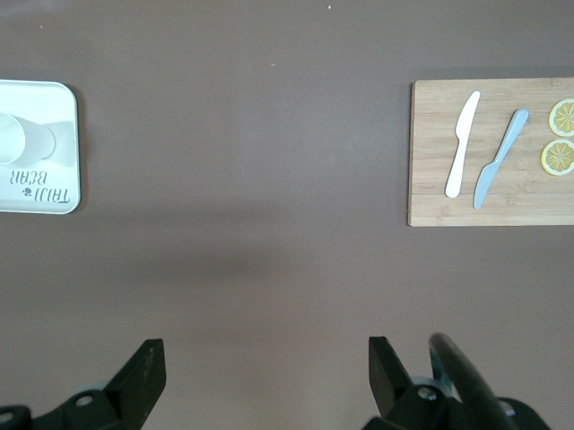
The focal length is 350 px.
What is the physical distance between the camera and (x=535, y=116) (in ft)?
1.82

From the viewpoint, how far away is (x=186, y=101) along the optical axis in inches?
22.69

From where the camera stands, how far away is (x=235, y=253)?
0.61 m

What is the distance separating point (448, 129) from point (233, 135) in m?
0.35

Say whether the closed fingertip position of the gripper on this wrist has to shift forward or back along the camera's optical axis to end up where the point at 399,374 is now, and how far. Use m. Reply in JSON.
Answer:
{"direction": "back", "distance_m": 0.048}

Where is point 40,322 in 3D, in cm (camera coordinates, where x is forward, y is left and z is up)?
(63.5, 45.9, -19.6)

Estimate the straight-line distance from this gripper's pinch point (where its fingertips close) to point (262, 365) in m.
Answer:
0.52

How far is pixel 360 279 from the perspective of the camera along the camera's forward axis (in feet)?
2.01

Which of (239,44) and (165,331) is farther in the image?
(165,331)

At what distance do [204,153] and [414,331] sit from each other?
48.6cm

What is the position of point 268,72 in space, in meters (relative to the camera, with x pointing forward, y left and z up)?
(0.567, 0.034, 0.237)

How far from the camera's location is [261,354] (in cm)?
63.5

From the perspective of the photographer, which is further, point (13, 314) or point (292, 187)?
point (13, 314)

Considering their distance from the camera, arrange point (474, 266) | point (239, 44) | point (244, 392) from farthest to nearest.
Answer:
1. point (244, 392)
2. point (474, 266)
3. point (239, 44)

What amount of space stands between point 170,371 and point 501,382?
2.013 feet

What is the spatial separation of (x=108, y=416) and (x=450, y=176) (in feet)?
1.91

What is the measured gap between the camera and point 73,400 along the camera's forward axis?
0.10m

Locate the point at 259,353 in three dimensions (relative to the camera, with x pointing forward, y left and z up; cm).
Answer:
(63.5, 5.4, -25.2)

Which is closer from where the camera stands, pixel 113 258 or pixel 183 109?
pixel 183 109

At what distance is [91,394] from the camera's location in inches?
4.18

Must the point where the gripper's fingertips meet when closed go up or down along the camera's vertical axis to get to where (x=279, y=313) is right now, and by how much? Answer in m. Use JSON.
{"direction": "down", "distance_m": 0.114}

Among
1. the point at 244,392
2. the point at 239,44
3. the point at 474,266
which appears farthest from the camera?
the point at 244,392

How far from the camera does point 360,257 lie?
0.61 metres

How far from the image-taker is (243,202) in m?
0.60

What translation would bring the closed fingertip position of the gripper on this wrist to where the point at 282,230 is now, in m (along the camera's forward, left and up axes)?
(0.439, 0.000, 0.035)

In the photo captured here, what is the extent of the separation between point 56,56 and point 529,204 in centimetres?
82.5
